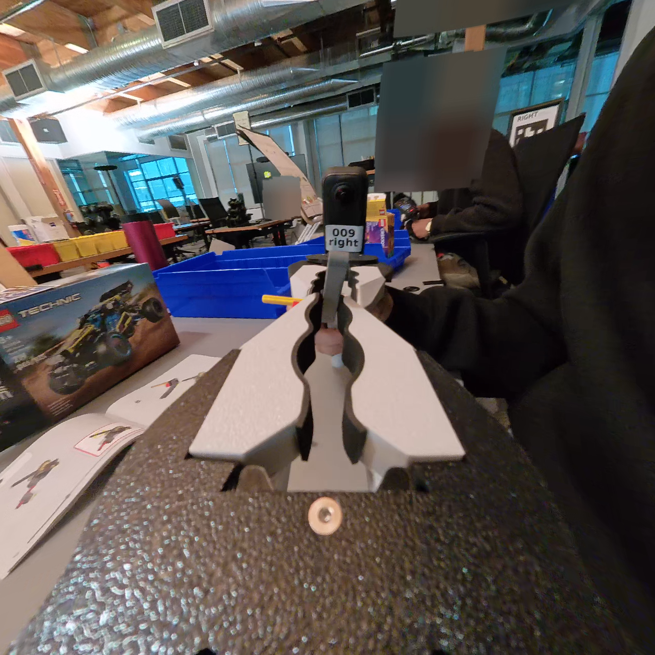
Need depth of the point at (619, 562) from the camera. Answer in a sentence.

In this image, the depth of the point at (619, 562) is roughly 152 millimeters.

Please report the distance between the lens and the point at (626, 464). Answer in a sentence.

Looking through the camera, the point at (626, 464) is about 163 millimeters away.

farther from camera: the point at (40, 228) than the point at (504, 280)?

yes

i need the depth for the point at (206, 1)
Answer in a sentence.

The camera sees the point at (206, 1) at a depth of 2765 millimeters.

